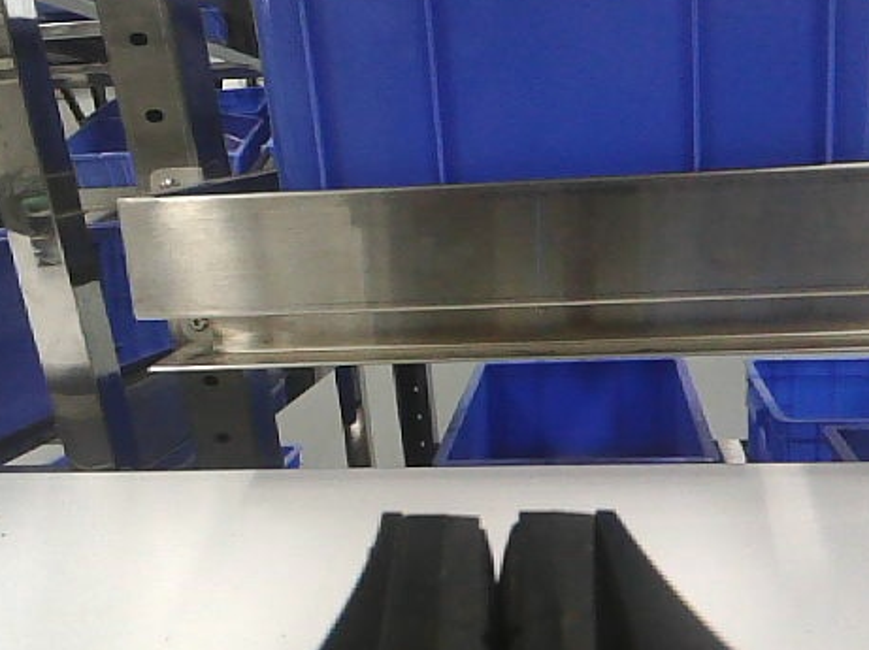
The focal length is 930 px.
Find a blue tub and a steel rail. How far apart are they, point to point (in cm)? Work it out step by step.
Blue tub: at (555, 42), depth ≈ 48.8 cm
Steel rail: at (611, 260), depth ≈ 49.9 cm
Difference in the image plane ≈ 11.7 cm
Depth difference = 49.9 - 48.8 = 1.1 cm
Straight-line distance = √(difference in the image plane² + depth difference²) = √(11.7² + 1.1²) = 11.8 cm
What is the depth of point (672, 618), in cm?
9.0
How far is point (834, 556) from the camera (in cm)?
45.9
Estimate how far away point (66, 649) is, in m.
0.44
